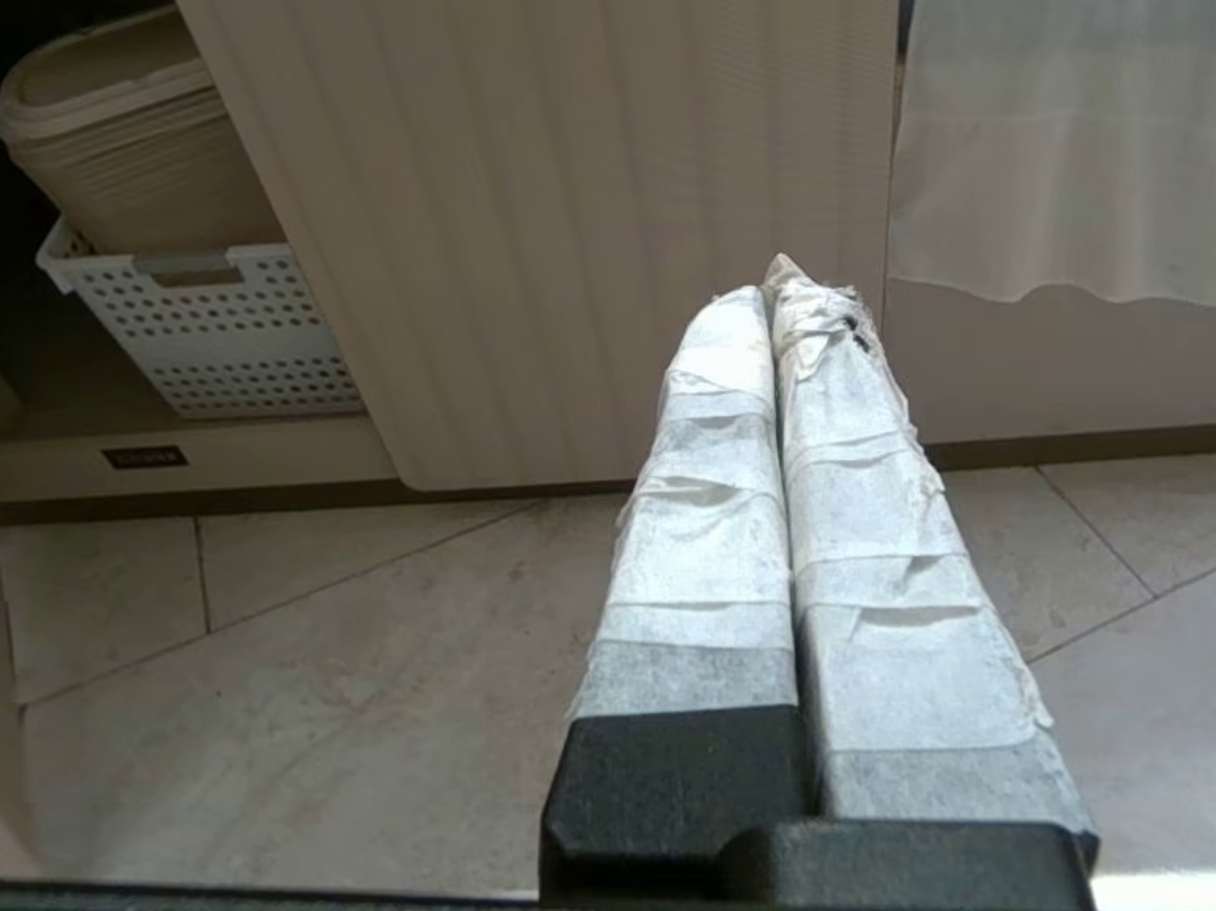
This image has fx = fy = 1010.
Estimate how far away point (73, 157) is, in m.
0.740
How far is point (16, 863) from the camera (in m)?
0.735
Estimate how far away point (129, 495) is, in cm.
94.3
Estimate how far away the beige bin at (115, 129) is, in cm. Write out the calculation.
Physical span: about 17.9 cm
Edge pixels: (71, 35), (173, 251)
Span in the image = sqrt((173 - 71)^2 + (251 - 35)^2) = 239 px
Distance = focal length * physical span / span in the image = 1010 * 17.9 / 239 = 75.6 cm
